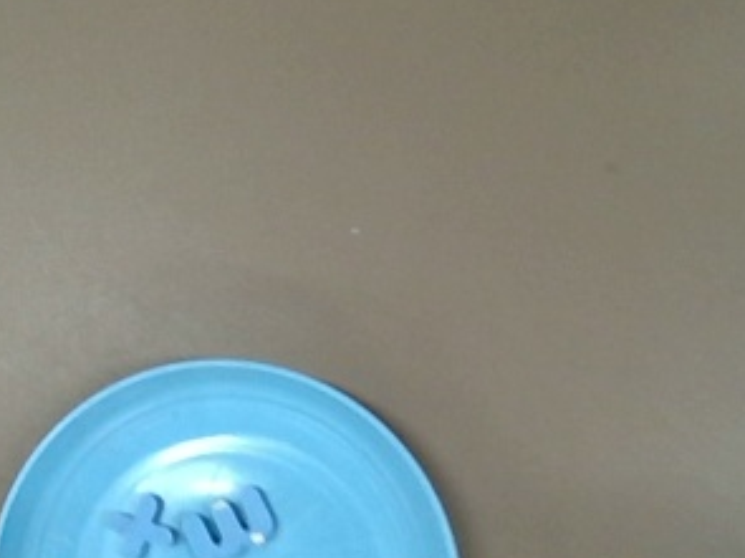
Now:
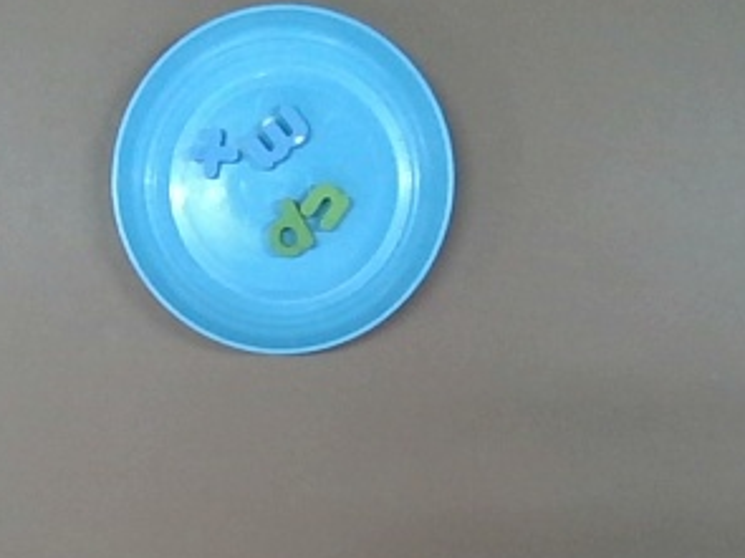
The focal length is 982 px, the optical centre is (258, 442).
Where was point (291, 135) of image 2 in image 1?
[248, 529]
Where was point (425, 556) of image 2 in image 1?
out of view
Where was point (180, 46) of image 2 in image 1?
[116, 392]
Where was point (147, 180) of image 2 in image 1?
[44, 550]
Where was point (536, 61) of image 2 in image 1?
[603, 491]
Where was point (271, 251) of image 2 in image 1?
out of view
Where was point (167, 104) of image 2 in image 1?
[89, 458]
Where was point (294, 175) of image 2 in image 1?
out of view
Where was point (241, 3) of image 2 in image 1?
[215, 341]
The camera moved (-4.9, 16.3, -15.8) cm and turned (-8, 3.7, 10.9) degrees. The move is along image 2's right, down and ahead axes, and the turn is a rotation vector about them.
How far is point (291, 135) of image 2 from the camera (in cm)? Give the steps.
In image 1: (248, 529)
Lens distortion: small
With the camera's turn undone = (248, 529) rotated by (8, -3.7, -10.9) degrees = (188, 399)
Disparity in y = 399 - 135 = 264 px
Pixels from centre = 399 - 442 = -43 px
Depth = (focal length × move down - pixels from centre × move ahead) / disparity = (982 × 16.3 - (-43) × (-15.8)) / 264 = (16006.6 - 679.4) / 264 = 15327.2 / 264 = 58.1 cm
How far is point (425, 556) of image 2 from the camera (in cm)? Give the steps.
In image 1: out of view, so can't triangulate
Estimated depth ≈ 63.2 cm
